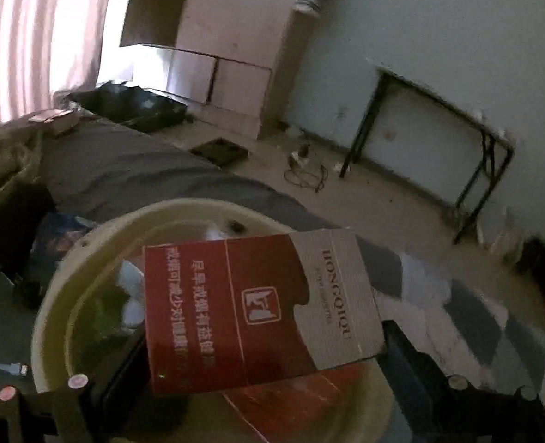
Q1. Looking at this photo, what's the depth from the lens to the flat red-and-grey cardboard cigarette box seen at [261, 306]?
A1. Roughly 9 cm.

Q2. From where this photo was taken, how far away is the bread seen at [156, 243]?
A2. No bread in view, so I can't say.

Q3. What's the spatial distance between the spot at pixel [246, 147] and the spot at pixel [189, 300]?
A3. It's about 163 cm.

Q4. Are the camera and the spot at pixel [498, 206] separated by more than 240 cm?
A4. nope

